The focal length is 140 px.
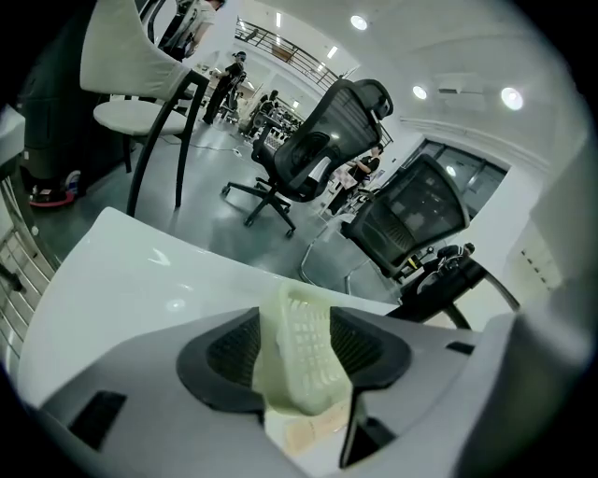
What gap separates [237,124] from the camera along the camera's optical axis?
3461 mm

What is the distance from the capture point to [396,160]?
4.282 m

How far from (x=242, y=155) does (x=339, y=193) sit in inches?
65.52

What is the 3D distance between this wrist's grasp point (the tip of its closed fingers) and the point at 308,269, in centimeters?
92.2

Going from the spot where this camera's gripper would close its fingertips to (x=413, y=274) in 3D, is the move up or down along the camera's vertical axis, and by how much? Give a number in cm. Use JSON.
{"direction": "down", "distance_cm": 76.4}

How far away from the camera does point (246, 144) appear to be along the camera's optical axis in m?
2.582

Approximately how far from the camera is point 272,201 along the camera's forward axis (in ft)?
3.569

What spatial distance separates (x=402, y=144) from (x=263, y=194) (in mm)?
6351

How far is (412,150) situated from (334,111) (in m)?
5.797

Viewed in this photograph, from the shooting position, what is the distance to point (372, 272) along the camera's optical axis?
2.000 metres

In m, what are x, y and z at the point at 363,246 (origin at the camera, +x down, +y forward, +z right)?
(0.037, 0.766, 0.383)

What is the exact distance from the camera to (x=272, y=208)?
1.307m

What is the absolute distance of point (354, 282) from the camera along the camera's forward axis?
138.4 cm

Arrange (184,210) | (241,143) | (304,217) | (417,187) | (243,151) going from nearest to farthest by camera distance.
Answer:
(417,187) → (184,210) → (304,217) → (243,151) → (241,143)

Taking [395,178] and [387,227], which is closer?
[395,178]

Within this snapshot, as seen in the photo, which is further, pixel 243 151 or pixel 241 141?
pixel 241 141

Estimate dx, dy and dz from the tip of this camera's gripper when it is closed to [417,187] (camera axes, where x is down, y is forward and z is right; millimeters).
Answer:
(-312, 437, 581)

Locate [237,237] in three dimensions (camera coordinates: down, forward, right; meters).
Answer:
(-0.012, 0.804, -0.354)

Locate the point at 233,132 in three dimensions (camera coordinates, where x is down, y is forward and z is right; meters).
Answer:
(-2.677, 2.823, -1.589)

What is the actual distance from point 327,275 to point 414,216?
74.6 centimetres

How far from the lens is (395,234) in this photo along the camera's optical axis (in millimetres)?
734

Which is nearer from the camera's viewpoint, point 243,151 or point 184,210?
point 184,210

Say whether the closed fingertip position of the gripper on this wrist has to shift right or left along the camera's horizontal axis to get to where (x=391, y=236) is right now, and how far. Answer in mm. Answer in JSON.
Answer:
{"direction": "right", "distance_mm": 553}

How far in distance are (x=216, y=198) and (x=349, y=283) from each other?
1377mm

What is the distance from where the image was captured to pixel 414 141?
374.2 cm

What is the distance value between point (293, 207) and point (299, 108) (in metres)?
4.706

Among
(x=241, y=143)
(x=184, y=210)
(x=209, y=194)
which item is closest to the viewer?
(x=184, y=210)
